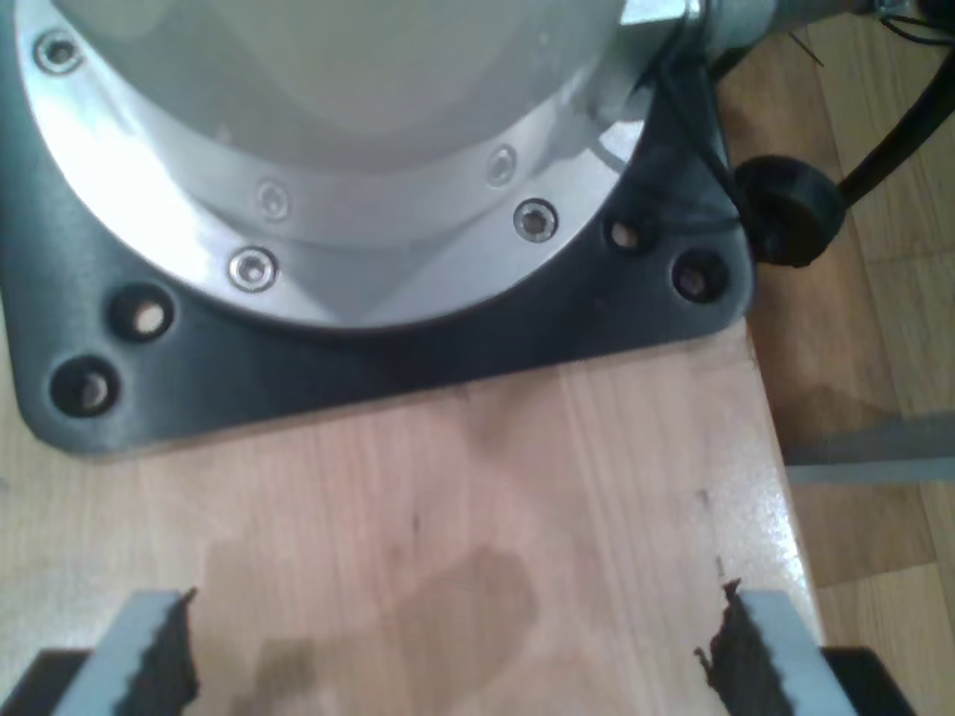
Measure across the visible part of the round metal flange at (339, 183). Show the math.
Actual size ≈ 10.0 cm
Edge pixels: (49, 147), (594, 215)
Size in pixels = sqrt((594 - 49)^2 + (215 - 147)^2) = 549 px
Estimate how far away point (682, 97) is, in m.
0.17
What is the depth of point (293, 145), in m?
0.09
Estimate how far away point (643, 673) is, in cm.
18.5
